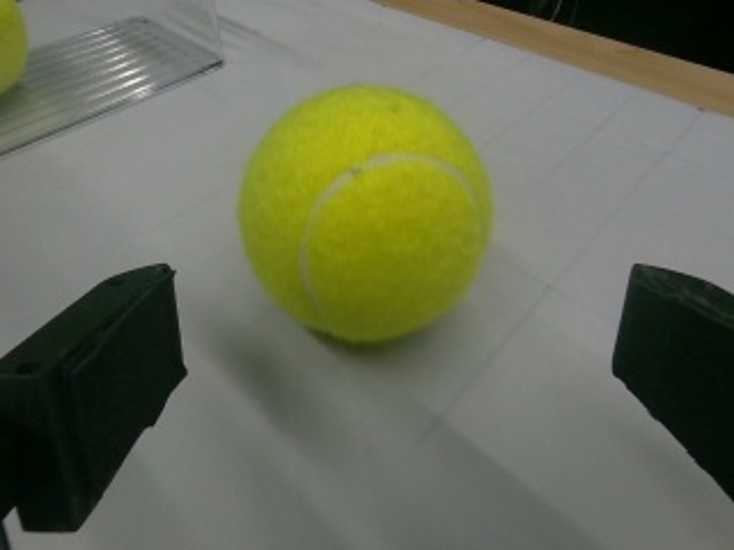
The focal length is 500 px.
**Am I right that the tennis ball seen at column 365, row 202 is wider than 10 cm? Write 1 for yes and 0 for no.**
0

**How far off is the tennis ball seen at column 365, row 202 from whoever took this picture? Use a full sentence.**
The depth of the tennis ball seen at column 365, row 202 is 10.4 cm.

